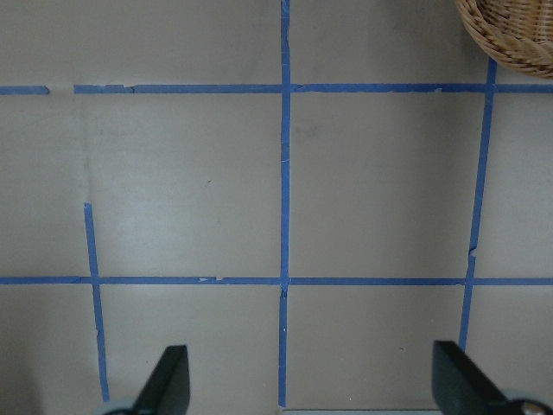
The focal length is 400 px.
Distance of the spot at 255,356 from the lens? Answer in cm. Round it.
54
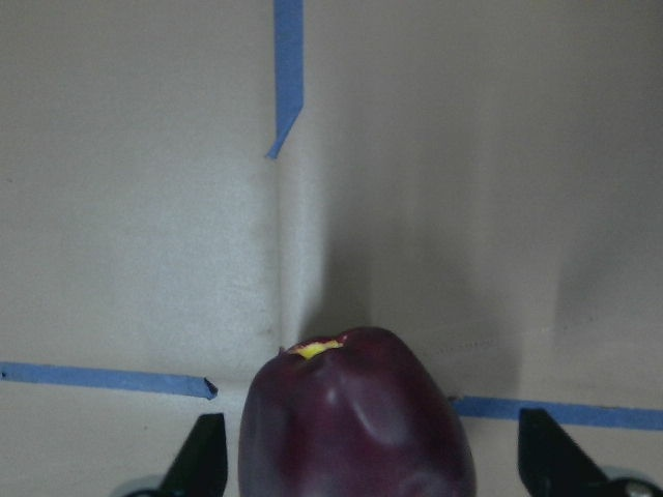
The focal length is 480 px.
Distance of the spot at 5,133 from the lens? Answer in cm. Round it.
18
